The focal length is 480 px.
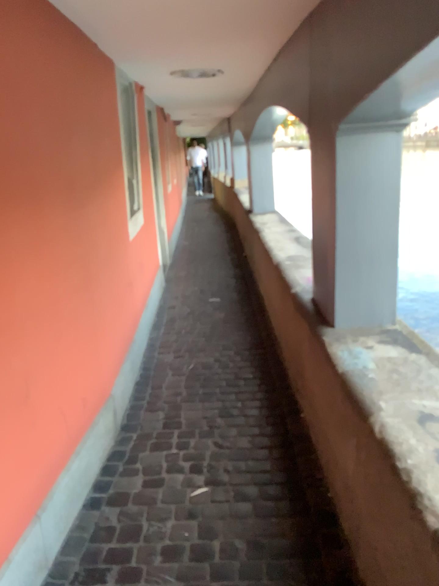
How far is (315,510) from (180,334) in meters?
2.10

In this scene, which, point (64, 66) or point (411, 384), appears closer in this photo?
point (411, 384)

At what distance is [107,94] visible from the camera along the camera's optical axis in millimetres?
2678

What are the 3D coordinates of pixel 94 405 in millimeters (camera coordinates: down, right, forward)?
(546, -575, 2199)

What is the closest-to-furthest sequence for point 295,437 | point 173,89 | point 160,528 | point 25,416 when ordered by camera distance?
point 25,416
point 160,528
point 295,437
point 173,89

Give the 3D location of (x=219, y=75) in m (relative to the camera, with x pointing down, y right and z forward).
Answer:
(-1.60, 0.01, 3.62)

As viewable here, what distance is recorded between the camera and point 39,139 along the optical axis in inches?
66.5

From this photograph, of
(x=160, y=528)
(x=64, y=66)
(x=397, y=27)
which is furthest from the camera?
(x=64, y=66)

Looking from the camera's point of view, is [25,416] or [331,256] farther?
[331,256]

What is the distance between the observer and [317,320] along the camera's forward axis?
216 centimetres

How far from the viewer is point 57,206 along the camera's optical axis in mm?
1839

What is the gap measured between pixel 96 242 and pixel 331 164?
3.81 feet

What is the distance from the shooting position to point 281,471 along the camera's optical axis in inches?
83.7

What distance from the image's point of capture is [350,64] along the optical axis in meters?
1.62

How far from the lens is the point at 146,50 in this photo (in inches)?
102

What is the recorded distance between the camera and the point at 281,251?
3986 mm

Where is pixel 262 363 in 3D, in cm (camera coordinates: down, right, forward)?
(52, 30, 319)

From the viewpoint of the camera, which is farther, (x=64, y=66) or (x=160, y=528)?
(x=64, y=66)

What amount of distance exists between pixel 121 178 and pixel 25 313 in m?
1.64

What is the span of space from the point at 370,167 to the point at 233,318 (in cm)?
237

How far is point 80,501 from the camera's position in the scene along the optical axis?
197 cm

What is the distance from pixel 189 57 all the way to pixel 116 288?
1.46 metres

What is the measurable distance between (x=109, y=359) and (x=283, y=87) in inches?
76.2
